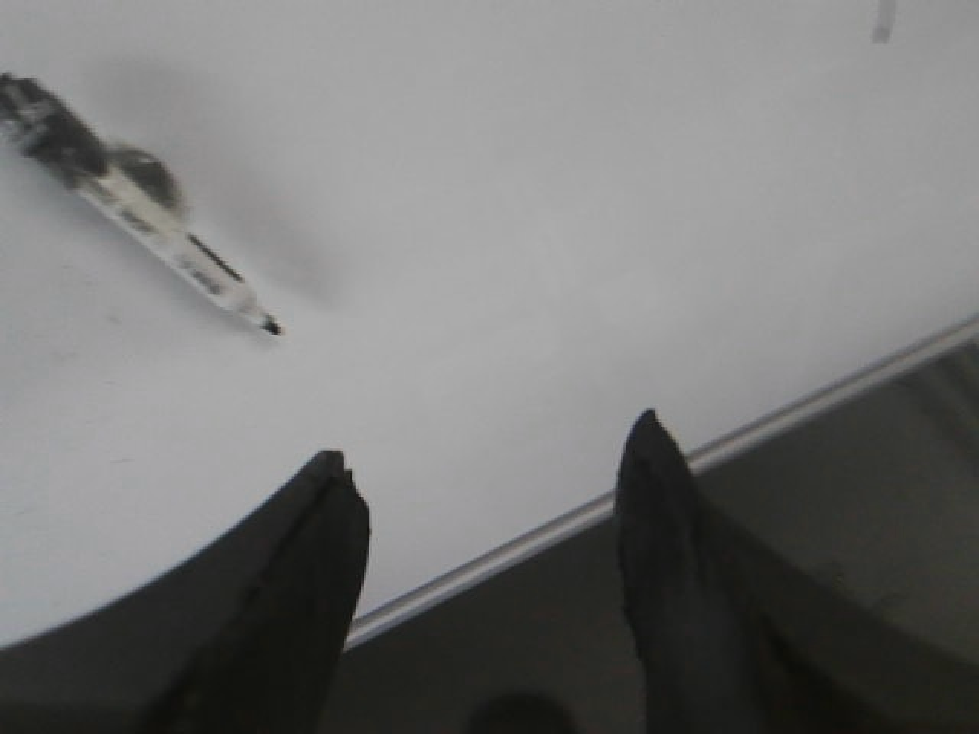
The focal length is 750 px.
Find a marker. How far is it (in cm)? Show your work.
Position in the image: (120, 179)
Edges: (122, 227), (166, 170)
Size in pixels = sqrt((166 - 122)^2 + (227 - 170)^2) = 72 px
Actual size: about 2.8 cm
Distance from the camera = focal length * actual size / size in pixels = 750 * 2.8 / 72 = 29.2 cm
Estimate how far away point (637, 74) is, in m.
0.341
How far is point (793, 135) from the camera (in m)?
0.382
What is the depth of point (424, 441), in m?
0.391
